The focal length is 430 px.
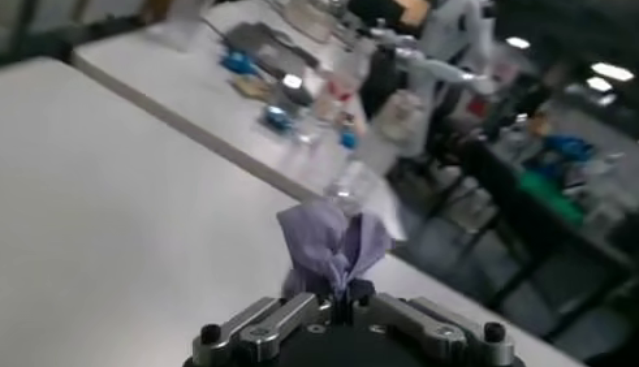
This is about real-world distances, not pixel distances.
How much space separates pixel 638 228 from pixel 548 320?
230.6cm

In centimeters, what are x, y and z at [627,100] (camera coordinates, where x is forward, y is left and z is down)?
(625.5, -448.4, -120.0)

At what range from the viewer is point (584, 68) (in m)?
6.402

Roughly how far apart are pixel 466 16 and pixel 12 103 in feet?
6.504

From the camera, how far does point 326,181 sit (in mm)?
746

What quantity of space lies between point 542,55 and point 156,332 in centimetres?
746.8

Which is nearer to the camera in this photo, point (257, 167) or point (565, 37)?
point (257, 167)

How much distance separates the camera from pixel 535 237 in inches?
91.74

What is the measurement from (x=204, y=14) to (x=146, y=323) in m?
0.691

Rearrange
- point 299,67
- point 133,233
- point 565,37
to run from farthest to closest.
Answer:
1. point 565,37
2. point 299,67
3. point 133,233

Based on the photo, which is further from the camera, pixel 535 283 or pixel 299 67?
pixel 535 283

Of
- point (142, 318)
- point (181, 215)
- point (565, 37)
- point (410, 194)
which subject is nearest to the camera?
point (142, 318)

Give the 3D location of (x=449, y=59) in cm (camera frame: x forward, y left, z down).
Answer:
(218.4, -66.0, -63.0)

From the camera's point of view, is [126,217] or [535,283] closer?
[126,217]

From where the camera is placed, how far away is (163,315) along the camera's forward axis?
0.340 metres

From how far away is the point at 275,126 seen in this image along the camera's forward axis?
0.822 meters

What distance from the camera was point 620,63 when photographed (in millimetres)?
6198

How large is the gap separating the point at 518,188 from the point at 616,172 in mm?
5095

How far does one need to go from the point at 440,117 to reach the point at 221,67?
3194 mm

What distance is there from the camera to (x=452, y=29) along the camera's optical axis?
2079 millimetres

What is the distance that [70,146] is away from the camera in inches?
17.23

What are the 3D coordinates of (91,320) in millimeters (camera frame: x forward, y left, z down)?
(303, 163, 98)

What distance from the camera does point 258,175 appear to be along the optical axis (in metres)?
0.669
